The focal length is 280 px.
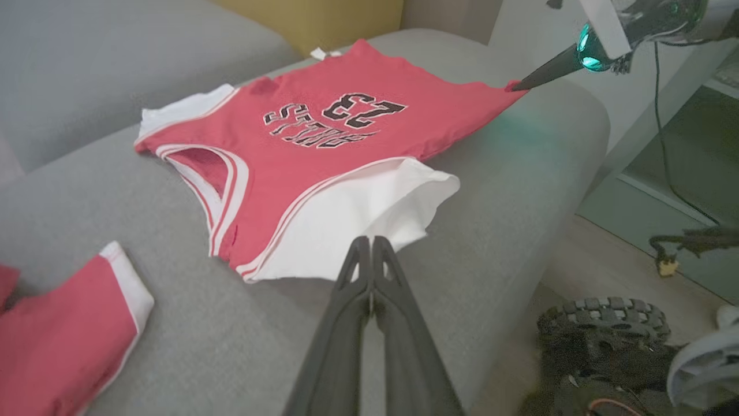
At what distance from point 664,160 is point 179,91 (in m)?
1.073

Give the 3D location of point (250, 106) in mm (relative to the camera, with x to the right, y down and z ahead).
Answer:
(-156, -150, 365)

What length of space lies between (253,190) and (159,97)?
39.8cm

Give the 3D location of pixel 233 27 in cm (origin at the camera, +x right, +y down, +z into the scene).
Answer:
(-31.1, -44.2, 62.8)

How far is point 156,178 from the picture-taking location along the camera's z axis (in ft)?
0.950

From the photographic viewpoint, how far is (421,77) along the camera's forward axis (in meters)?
0.445

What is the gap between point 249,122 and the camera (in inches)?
13.49

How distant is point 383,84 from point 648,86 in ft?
2.763

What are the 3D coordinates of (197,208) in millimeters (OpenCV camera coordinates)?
(-165, -11, 267)

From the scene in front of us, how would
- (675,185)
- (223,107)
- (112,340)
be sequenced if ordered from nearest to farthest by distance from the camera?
(112,340)
(223,107)
(675,185)

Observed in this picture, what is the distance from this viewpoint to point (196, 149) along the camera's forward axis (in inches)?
11.72

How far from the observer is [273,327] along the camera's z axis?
0.704 ft

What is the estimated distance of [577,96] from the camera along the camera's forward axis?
53.4 centimetres

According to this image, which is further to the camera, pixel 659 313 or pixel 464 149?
pixel 659 313

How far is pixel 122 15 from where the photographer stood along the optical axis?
0.600 metres

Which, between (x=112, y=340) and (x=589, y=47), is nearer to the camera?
(x=112, y=340)

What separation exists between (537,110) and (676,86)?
42.4 cm

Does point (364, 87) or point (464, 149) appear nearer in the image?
point (464, 149)

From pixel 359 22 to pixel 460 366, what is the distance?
2.474 feet

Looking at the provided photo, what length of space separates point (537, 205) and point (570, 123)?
227mm

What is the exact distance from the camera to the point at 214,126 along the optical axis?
13.06 inches

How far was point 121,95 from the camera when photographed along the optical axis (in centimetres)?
45.6

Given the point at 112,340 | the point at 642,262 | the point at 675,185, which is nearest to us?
the point at 112,340
